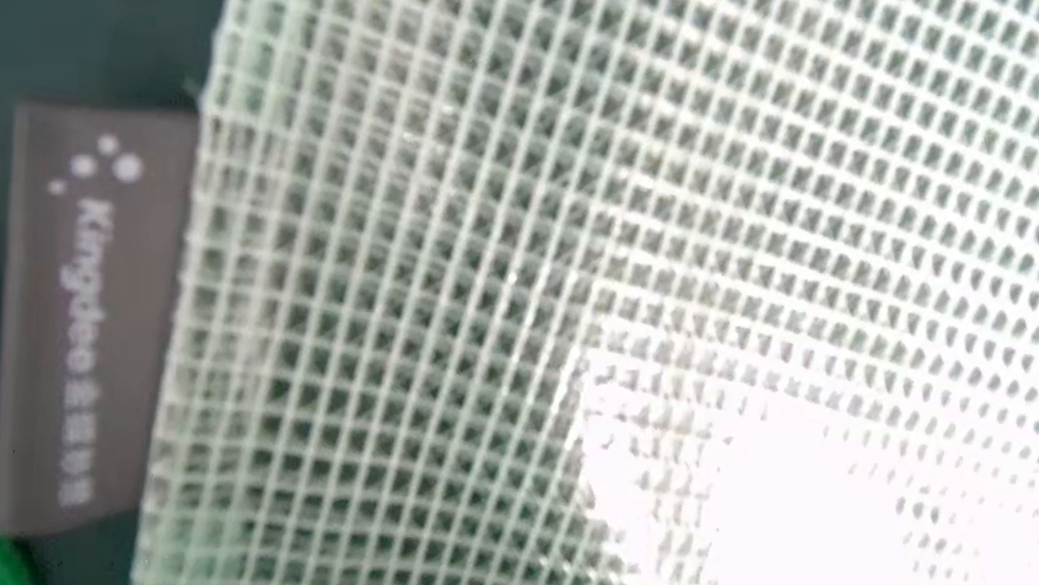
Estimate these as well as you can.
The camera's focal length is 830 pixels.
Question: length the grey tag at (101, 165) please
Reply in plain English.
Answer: The estimated length of the grey tag at (101, 165) is 1.4 inches.

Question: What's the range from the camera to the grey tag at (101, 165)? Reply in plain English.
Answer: The distance from the camera to the grey tag at (101, 165) is 2.8 inches.

